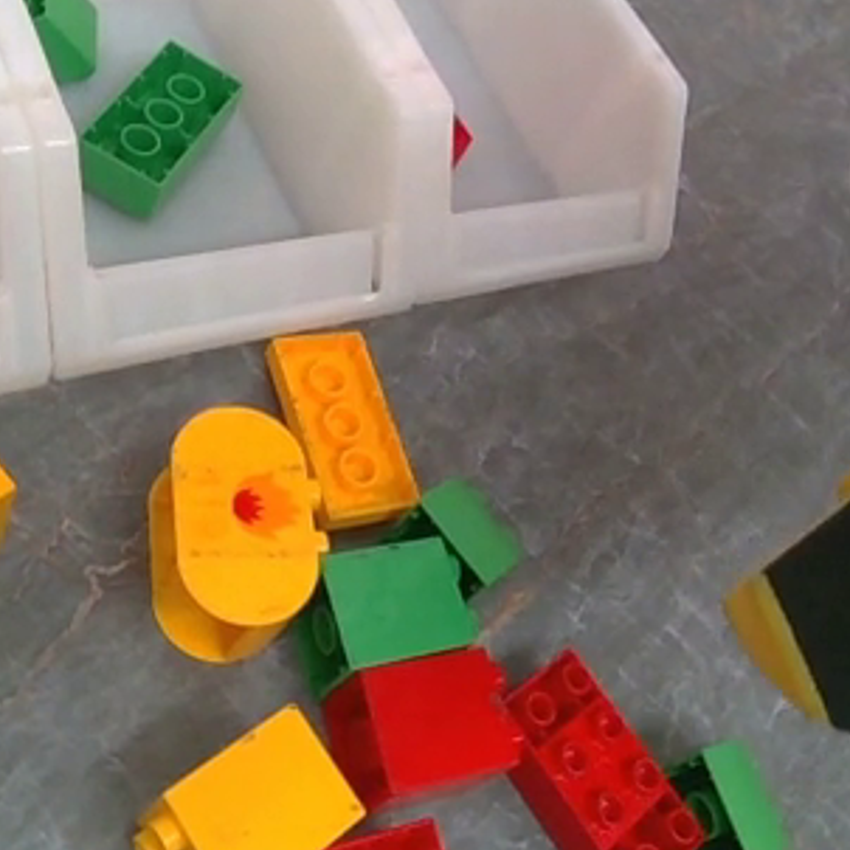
**Question:** In terms of the image's left and right, which way does the green brick at (150, 136) go to reach the green lego at (719, 783)?
**Answer:** right

**Question:** Is the green brick at (150, 136) under 2 cm across? Return a boolean.
**Answer:** false

**Question:** From the green lego at (719, 783), which vertical direction in the image leads to the green brick at (150, 136)? Say up or down.
**Answer:** up

